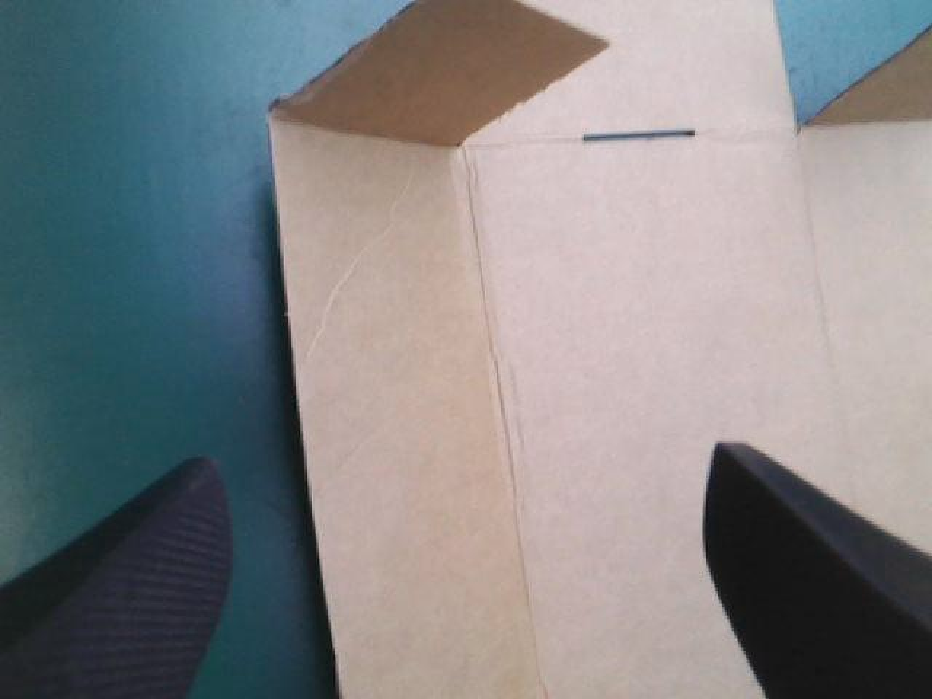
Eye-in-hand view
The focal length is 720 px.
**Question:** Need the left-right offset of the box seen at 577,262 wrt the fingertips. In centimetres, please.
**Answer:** right: 5.3

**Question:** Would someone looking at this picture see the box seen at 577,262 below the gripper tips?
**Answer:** no

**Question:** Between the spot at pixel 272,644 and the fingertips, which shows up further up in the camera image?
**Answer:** the fingertips

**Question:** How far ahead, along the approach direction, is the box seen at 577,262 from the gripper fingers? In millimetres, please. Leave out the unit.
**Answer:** 209

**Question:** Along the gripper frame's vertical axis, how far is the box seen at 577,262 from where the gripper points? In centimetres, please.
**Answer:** down: 2.1

